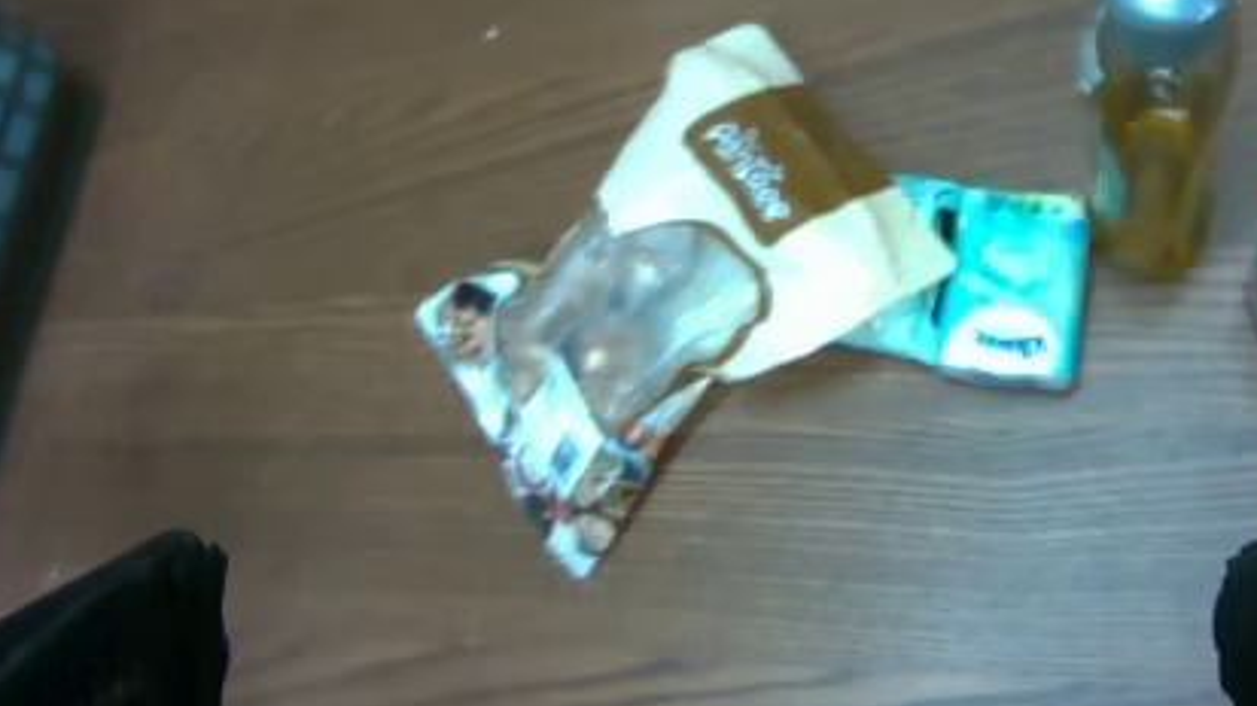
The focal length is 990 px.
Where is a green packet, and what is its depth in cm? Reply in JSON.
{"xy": [987, 324], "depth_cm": 37.8}
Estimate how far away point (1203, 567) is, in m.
0.346
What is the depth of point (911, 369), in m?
0.409
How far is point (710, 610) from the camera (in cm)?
40.0
